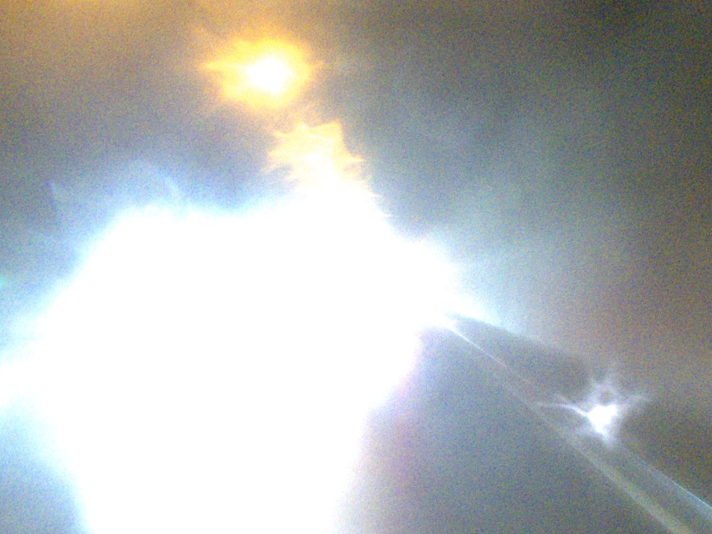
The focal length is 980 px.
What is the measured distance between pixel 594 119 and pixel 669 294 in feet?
13.2

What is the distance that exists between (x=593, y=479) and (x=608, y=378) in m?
6.37

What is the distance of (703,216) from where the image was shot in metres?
11.0

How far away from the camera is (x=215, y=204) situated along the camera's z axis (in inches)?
1423

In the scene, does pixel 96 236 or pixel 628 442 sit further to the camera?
pixel 96 236

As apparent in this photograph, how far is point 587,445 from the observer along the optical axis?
9269mm

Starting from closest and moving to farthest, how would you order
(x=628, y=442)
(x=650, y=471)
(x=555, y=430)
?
(x=650, y=471)
(x=628, y=442)
(x=555, y=430)

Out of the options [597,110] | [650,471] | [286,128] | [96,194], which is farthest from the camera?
[96,194]

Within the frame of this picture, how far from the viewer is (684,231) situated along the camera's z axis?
11973mm

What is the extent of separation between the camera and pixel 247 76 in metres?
18.1

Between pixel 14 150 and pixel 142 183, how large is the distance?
12.1 meters

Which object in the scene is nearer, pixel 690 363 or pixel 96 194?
pixel 690 363

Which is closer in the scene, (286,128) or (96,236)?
(286,128)

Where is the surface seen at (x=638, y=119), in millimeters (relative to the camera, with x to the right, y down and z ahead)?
(3823, -1912, 13160)

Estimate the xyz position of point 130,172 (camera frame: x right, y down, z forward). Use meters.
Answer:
(-7.97, -3.18, 35.50)

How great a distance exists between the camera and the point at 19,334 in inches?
990

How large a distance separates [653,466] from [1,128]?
18.1m

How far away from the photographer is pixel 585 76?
1525 centimetres

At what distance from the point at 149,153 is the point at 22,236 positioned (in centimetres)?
1096

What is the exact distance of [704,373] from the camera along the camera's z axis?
1071cm

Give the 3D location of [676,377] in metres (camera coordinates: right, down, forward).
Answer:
(3.81, 1.25, 11.48)

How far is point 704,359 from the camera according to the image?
10842mm

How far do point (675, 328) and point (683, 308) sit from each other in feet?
1.01
